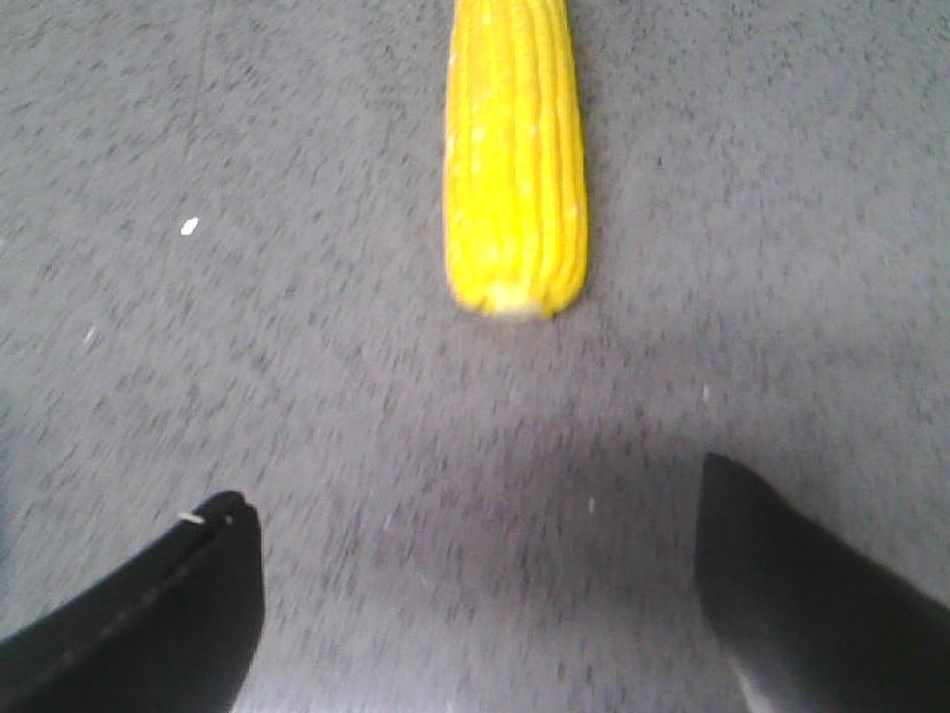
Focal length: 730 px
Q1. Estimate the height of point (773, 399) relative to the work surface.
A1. Its height is 0.0 inches.

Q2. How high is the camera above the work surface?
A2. It's 10.4 inches up.

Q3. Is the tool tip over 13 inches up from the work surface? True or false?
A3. false

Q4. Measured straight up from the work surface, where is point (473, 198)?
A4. Its height is 1.6 inches.

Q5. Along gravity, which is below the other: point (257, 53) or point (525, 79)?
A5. Point (257, 53) is lower.

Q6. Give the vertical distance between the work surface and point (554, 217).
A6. Its height is 1.7 inches.

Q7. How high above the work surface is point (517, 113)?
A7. It's 1.8 inches up.

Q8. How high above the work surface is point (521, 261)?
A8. Its height is 1.6 inches.

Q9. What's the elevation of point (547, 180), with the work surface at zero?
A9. Its height is 1.7 inches.

